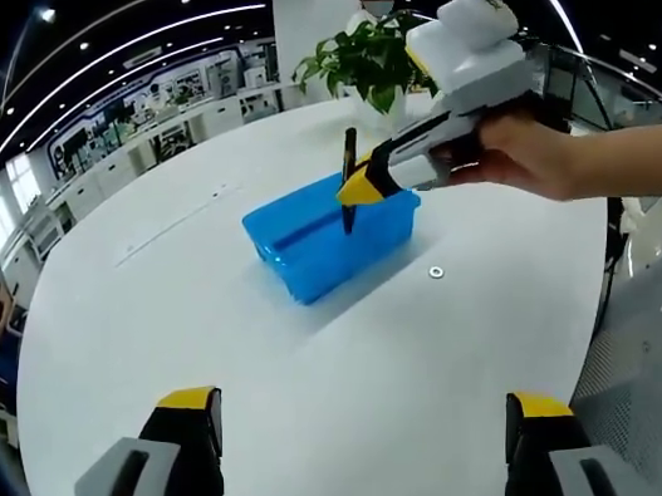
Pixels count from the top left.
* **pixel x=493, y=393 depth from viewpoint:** 0.159 metres.
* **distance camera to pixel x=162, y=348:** 0.236 metres.
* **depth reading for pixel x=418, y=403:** 0.169 metres.
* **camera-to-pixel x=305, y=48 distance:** 2.114 metres.
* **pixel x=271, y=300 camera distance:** 0.268 metres.
